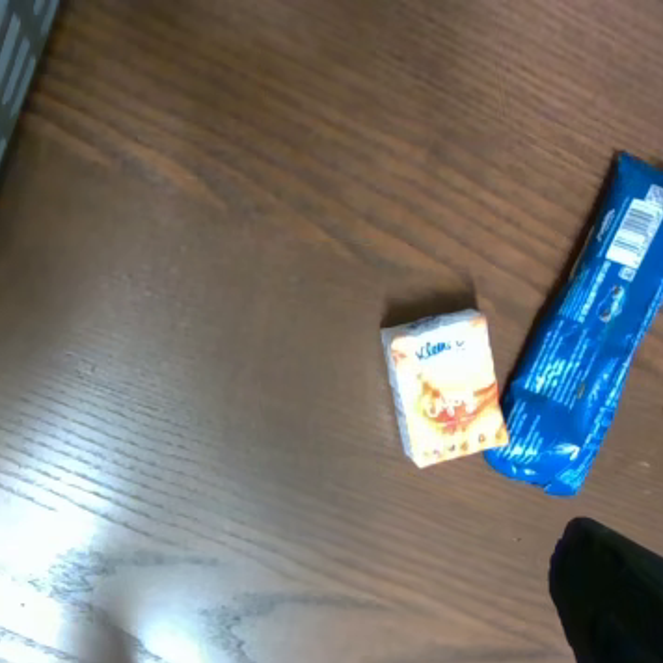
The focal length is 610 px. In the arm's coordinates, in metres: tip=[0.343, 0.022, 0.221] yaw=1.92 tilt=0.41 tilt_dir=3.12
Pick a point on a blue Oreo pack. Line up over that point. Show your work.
Blue Oreo pack: at (561, 399)
Where the gripper would land: (189, 367)
Offset right in the picture ≈ 0.201 m
Offset up in the picture ≈ -0.016 m
Picture right, in the arm's axes = (cos(yaw), sin(yaw)) = (cos(1.92), sin(1.92)) = (-0.342, 0.940)
Picture up, in the arm's axes = (-sin(yaw), cos(yaw)) = (-0.940, -0.342)
Move = offset right · picture right + offset up · picture up = 0.201 · (-0.342, 0.940) + (-0.016) · (-0.940, -0.342) = (-0.054, 0.194) m
Target = tip + move = (0.343, 0.022) + (-0.054, 0.194) = (0.289, 0.216) m
Distance to move = √((-0.054)² + 0.194²) = 0.201 m
Lined up already (within 0.02 m)? 0.201 ≥ 0.02, so no
